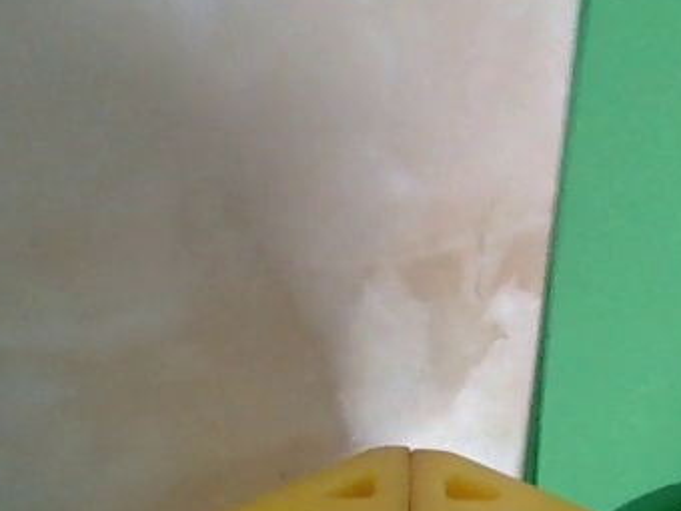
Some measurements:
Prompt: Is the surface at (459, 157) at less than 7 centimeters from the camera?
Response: No.

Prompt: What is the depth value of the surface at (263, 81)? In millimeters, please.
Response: ~78 millimeters.

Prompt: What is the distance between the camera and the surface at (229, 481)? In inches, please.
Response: ~3.6 inches.

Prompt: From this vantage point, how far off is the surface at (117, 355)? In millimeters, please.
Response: ~79 millimeters.

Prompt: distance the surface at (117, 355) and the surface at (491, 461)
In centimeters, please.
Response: ~6.1 centimeters.

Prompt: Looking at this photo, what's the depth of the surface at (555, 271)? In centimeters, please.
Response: ~11.1 centimeters.

